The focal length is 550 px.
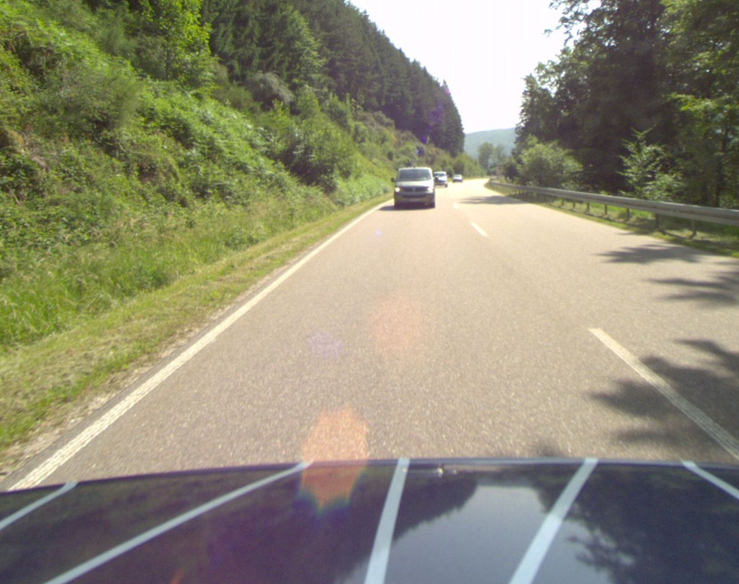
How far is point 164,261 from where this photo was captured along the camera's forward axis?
414 inches

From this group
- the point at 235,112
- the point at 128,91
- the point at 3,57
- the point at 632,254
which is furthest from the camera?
the point at 235,112

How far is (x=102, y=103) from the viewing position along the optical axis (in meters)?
15.5

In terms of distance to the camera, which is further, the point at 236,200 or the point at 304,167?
the point at 304,167

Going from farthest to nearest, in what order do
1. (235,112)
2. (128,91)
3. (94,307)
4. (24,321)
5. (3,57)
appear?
1. (235,112)
2. (128,91)
3. (3,57)
4. (94,307)
5. (24,321)

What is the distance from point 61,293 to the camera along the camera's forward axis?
7825 mm

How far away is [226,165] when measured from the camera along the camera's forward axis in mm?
21615

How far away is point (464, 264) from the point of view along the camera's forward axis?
1000 centimetres

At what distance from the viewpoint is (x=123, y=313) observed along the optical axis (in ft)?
26.9

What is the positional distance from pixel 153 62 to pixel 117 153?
1026cm

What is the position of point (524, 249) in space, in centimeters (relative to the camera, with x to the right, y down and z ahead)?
(334, -92, 1171)

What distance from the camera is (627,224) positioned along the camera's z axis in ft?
51.7

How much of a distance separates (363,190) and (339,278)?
28.9 metres

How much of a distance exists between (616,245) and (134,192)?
40.7 ft

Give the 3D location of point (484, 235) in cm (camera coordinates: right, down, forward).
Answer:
(303, -150, 1435)

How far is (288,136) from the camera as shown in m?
28.8

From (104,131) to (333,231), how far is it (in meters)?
7.41

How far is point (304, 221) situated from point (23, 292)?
1329 centimetres

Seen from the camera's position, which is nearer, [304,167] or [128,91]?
[128,91]

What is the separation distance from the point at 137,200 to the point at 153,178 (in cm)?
192

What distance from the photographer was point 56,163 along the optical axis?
42.5ft

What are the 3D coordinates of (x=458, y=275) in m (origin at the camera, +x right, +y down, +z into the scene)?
(1.47, -0.28, 8.99)
